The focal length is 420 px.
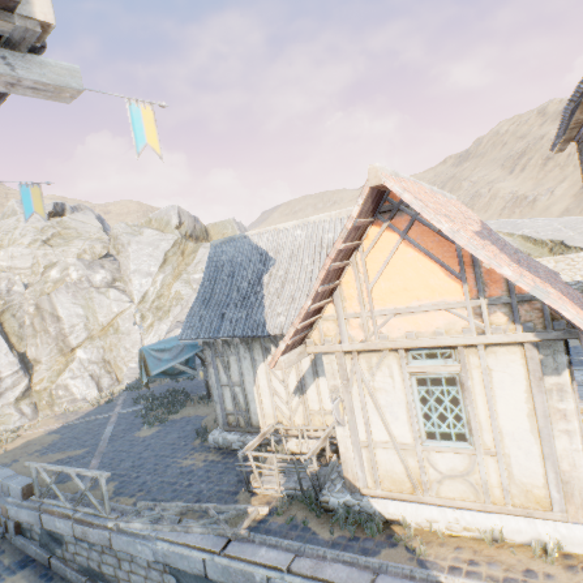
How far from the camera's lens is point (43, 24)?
256 cm

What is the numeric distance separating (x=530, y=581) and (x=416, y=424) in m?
2.54

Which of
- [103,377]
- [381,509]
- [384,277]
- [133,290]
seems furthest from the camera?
[133,290]

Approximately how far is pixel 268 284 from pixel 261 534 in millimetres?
6471

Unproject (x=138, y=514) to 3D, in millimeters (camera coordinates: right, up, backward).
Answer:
(-3578, -5158, -9819)

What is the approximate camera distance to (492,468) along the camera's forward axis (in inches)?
290

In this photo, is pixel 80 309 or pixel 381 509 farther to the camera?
pixel 80 309

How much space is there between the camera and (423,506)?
7.91 metres

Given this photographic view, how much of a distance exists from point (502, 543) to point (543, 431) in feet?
6.69

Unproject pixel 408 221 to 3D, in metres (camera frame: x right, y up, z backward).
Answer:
(1.99, 1.23, -7.19)

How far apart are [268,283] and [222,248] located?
9.23 ft

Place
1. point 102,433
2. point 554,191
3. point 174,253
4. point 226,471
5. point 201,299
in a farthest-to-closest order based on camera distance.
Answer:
1. point 554,191
2. point 174,253
3. point 102,433
4. point 201,299
5. point 226,471

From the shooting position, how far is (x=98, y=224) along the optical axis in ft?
131

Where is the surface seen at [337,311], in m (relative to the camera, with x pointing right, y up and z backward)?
(0.84, -0.35, -8.00)

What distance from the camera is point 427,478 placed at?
26.0 ft

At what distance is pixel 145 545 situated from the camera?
28.7 ft

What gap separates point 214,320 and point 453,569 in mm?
8311

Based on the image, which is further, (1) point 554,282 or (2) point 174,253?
(2) point 174,253

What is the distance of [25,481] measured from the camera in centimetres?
1138

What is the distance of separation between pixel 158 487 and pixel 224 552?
155 inches

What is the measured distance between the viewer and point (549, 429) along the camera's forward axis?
6.84 m

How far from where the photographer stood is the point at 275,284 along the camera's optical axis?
1236 centimetres

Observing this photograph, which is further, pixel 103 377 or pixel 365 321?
pixel 103 377
